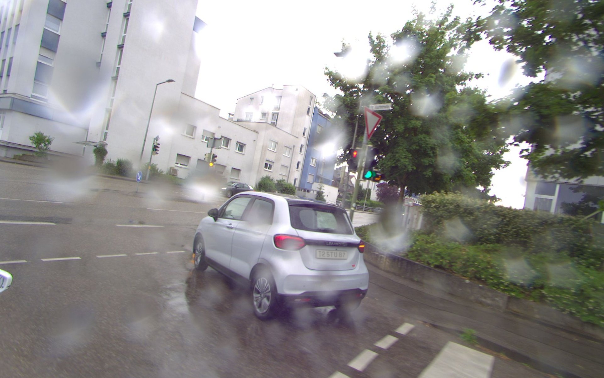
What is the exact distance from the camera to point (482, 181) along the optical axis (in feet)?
65.0

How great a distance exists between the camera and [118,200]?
46.3ft

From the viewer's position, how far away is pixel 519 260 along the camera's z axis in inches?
250

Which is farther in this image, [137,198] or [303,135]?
[303,135]

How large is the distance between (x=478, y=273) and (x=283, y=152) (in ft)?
133

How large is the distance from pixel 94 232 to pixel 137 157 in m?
24.0

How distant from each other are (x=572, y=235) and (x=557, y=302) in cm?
237

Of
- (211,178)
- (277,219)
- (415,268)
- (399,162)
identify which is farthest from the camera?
(211,178)

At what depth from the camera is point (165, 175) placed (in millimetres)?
29380

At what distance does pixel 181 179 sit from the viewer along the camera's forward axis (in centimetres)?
3391

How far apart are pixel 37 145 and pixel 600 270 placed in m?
32.1

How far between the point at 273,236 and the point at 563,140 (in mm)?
6537

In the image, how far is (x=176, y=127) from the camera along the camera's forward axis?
32.2 metres

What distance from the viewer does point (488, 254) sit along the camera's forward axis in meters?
7.59

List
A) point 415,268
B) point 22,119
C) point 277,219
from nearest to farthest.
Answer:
point 277,219, point 415,268, point 22,119

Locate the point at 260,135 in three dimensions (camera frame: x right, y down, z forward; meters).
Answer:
(-5.92, -8.08, 42.24)

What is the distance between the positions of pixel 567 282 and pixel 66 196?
15.6m

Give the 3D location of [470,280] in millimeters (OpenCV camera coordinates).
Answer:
(3447, 1652, 6418)

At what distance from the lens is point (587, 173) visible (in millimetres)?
6610

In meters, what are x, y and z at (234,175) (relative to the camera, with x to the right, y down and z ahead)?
(-8.89, -2.76, 40.28)

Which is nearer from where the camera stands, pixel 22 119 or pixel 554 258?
pixel 554 258

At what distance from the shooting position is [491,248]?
7.44 meters

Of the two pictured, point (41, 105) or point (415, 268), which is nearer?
point (415, 268)
